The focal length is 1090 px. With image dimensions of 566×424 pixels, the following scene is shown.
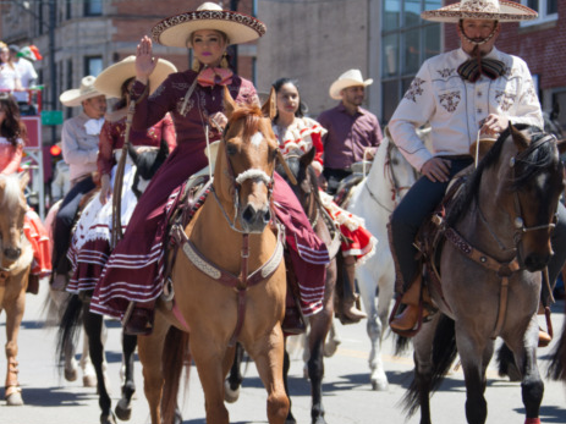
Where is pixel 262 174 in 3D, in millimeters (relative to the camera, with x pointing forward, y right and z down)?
(5709, -109, -199)

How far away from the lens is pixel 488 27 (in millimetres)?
7291

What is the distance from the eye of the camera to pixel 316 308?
6.76m

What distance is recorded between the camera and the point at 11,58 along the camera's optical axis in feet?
86.2

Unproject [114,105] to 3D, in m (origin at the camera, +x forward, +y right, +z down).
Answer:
(9.73, -1.52, -0.96)

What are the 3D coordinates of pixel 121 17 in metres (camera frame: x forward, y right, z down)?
(52.60, -7.85, -9.45)

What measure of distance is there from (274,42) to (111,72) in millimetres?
30625

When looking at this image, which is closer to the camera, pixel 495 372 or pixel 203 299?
pixel 203 299

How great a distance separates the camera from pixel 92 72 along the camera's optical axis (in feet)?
175

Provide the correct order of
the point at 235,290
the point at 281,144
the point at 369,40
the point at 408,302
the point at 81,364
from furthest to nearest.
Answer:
the point at 369,40 → the point at 81,364 → the point at 281,144 → the point at 408,302 → the point at 235,290

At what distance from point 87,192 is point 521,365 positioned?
5.25m

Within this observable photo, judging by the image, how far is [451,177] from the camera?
7.24 metres

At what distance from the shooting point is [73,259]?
30.2 feet

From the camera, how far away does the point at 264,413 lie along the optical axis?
9394 mm

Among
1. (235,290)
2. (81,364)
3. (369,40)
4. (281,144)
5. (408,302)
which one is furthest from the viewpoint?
(369,40)

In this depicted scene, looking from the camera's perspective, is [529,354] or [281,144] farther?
[281,144]

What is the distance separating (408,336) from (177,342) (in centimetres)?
159

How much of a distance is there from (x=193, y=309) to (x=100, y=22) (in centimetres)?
4809

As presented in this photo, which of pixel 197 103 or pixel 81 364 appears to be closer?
pixel 197 103

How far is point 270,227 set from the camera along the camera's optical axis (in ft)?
21.0

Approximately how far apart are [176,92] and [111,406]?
356cm

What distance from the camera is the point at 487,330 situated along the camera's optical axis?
6494mm

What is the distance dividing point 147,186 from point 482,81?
2518mm
